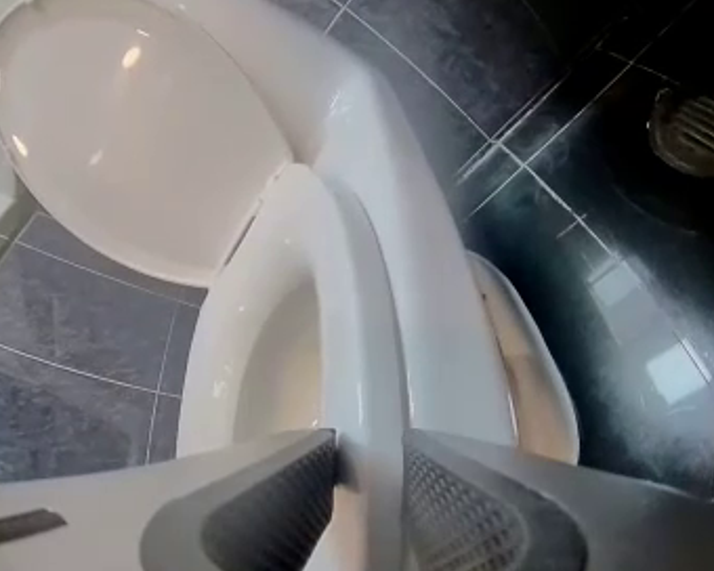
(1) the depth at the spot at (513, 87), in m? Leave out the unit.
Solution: 0.528
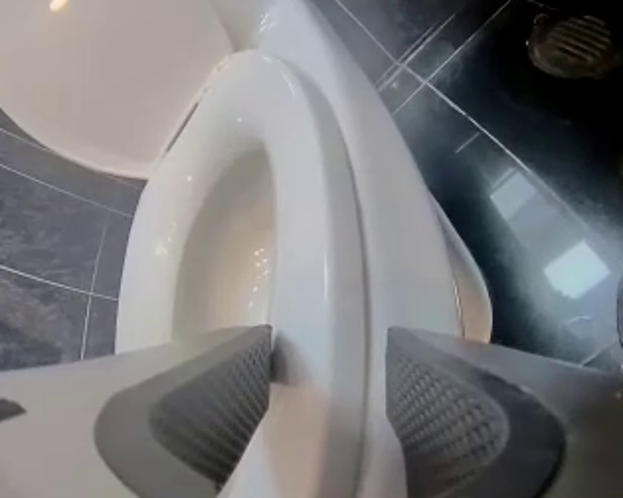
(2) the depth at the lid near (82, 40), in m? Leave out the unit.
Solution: 0.272
